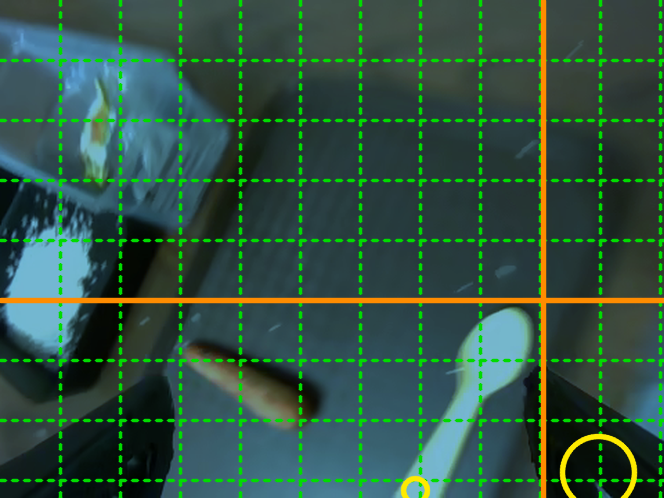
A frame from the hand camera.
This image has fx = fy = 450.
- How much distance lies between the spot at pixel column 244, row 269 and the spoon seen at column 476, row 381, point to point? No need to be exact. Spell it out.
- two hundred seven millimetres
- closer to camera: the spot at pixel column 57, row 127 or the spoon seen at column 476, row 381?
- the spoon seen at column 476, row 381
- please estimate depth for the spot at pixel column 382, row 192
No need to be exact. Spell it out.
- three hundred fifty millimetres
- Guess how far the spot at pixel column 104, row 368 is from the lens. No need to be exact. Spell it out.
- four hundred twenty-six millimetres
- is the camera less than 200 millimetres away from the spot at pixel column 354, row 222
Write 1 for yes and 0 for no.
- 0
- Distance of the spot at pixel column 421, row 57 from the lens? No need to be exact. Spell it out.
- three hundred sixty-seven millimetres
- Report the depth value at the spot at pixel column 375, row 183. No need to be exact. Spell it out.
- three hundred fifty-four millimetres
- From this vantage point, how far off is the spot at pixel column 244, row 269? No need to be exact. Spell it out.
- three hundred eighty-six millimetres
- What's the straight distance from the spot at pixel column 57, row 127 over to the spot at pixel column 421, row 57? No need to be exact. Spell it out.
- four hundred forty-seven millimetres
